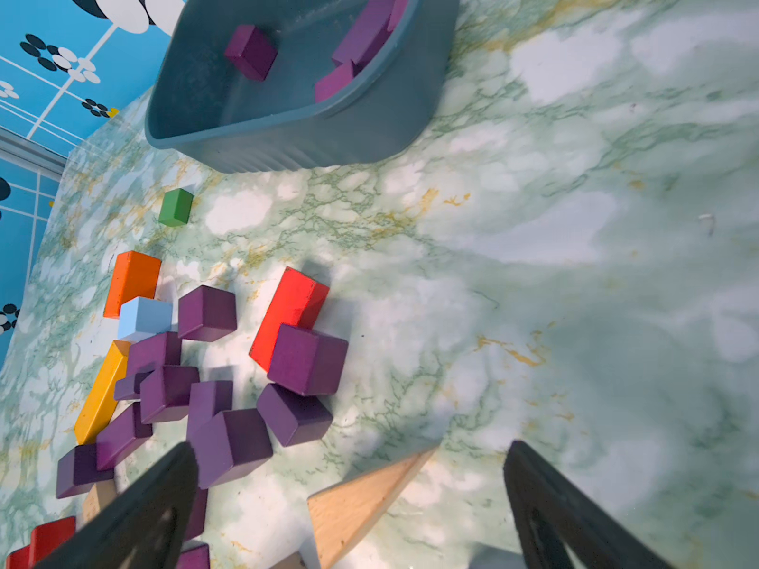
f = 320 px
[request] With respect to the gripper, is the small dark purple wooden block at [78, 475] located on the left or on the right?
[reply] Left, as far as I can tell.
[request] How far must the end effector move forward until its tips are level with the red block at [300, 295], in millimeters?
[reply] It's 106 mm.
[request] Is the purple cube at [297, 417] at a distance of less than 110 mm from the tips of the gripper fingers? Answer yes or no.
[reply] yes
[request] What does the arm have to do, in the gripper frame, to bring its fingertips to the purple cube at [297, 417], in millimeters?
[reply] The TCP reaches the purple cube at [297, 417] after a tool-frame translation of 23 mm to the left, 40 mm down and 49 mm forward.
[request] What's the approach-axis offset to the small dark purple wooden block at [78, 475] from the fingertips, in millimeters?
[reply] Close to 100 mm.
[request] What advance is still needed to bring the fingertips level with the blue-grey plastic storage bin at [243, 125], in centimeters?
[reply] Something like 13.3 cm.
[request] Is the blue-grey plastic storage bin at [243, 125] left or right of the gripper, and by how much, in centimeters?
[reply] It comes to 5.7 cm to the left.
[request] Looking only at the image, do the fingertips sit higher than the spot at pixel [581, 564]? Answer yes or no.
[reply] Yes.
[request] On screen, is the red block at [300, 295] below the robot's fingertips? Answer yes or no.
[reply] No.
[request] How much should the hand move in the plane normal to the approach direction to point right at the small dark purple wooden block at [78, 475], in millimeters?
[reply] Go 216 mm to the left and 162 mm down.
